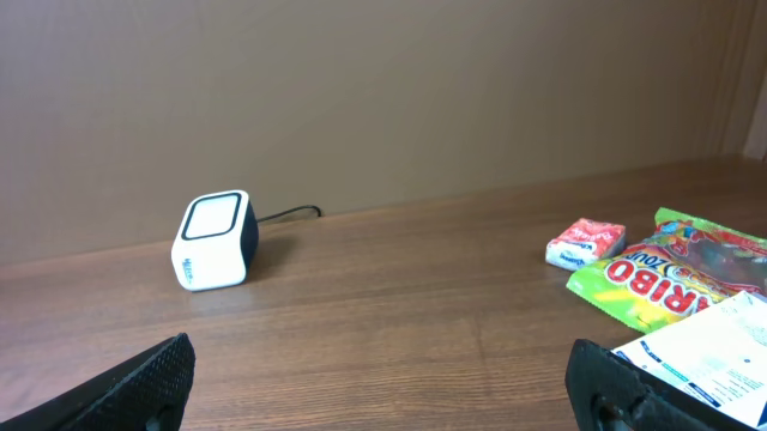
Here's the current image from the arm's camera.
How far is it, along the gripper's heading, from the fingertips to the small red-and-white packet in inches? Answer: 11.5 in.
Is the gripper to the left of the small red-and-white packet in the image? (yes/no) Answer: Yes.
